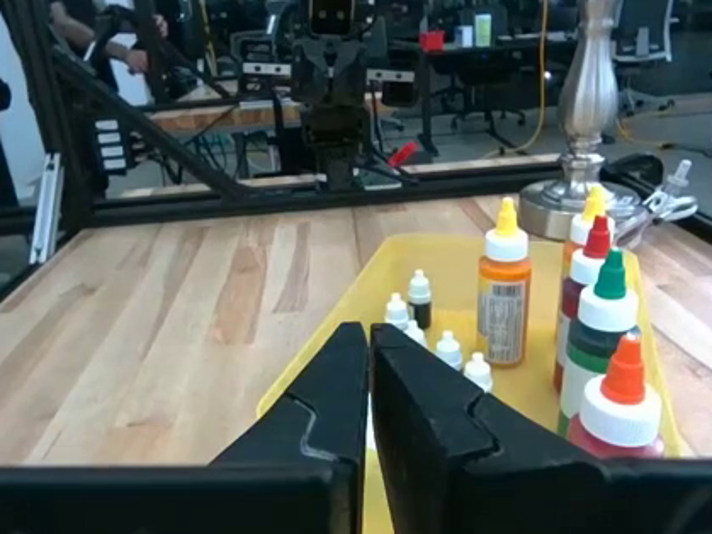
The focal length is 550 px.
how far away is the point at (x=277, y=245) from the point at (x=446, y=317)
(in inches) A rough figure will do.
The distance is about 10 in.
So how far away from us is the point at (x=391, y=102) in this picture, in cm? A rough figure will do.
Roughly 57 cm.
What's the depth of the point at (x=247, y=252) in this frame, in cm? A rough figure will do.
Around 63 cm.
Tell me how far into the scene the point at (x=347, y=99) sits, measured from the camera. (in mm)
Around 539 mm.
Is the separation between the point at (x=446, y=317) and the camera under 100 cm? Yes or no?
Yes.
